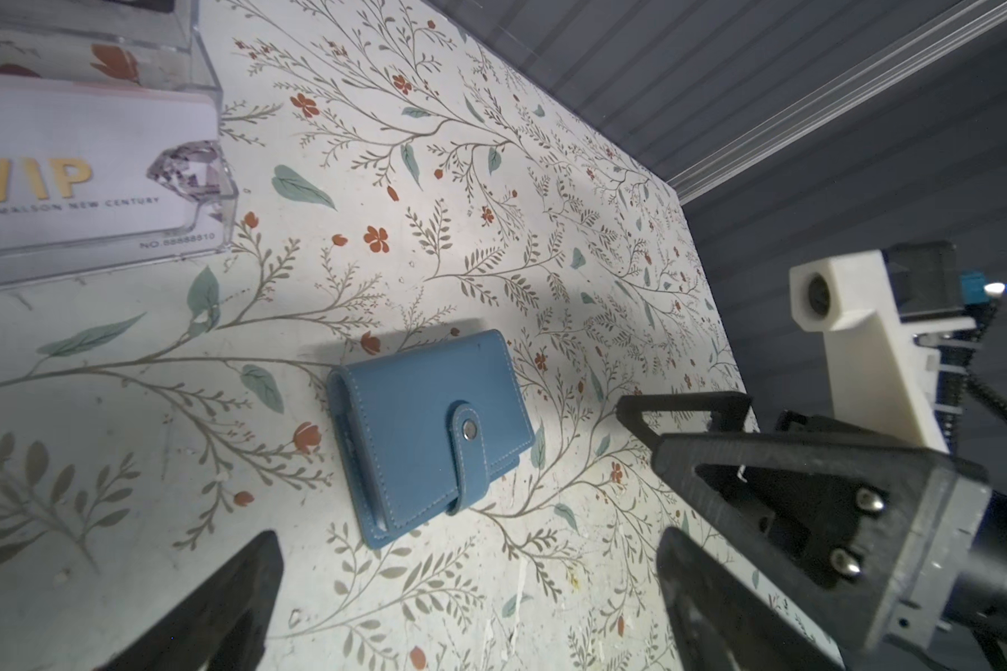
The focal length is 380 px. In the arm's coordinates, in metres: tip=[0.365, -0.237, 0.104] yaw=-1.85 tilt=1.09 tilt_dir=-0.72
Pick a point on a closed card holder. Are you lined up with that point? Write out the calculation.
Closed card holder: at (432, 441)
Going straight down, the gripper lands at: (327, 548)
Offset right in the image ≈ 0.034 m
Offset up in the image ≈ 0.042 m
Image right, in the arm's axes = (cos(yaw), sin(yaw)) = (cos(-1.85), sin(-1.85)) = (-0.276, -0.961)
Image up, in the arm's axes = (-sin(yaw), cos(yaw)) = (0.961, -0.276)
Move = offset right × image right + offset up × image up = 0.034 × (-0.276, -0.961) + 0.042 × (0.961, -0.276) = (0.031, -0.044) m
Goal = tip + move = (0.365, -0.237) + (0.031, -0.044) = (0.396, -0.281) m
Length of the move = √(0.031² + (-0.044)²) = 0.054 m
Lined up (within 0.02 m)? 0.054 ≥ 0.02, so no
